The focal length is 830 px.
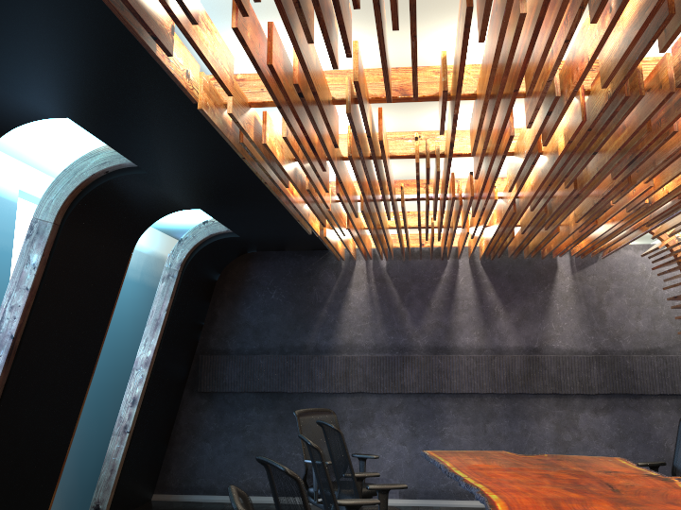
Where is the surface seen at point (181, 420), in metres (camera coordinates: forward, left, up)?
(10.86, 2.02, -2.07)

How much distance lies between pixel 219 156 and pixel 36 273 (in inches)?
65.3

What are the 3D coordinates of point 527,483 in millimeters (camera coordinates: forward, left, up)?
(6291, -1334, -1610)

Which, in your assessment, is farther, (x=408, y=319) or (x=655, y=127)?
(x=408, y=319)

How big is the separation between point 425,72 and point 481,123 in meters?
0.44

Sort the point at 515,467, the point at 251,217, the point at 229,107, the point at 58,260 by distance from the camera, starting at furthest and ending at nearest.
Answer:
the point at 251,217
the point at 515,467
the point at 58,260
the point at 229,107

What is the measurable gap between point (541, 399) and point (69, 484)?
5537mm

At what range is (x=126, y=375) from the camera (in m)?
11.2

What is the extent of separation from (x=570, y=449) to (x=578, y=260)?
225 centimetres

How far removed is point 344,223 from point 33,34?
521 centimetres

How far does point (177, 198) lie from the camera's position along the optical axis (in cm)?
723

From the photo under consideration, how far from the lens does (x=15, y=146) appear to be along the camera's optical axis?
748 centimetres

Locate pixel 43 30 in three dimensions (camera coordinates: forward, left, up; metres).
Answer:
(3.48, 1.29, 0.97)

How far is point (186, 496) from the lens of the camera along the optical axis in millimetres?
10725

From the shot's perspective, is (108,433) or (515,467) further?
(108,433)

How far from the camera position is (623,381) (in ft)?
34.1

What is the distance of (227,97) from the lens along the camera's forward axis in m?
4.69

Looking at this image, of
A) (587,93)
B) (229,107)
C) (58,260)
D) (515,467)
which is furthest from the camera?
(515,467)

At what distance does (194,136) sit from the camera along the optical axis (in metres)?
5.19

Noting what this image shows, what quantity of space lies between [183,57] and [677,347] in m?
8.37

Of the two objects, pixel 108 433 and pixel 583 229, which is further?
pixel 108 433

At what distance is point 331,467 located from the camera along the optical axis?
8.13m

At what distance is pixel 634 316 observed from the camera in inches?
413
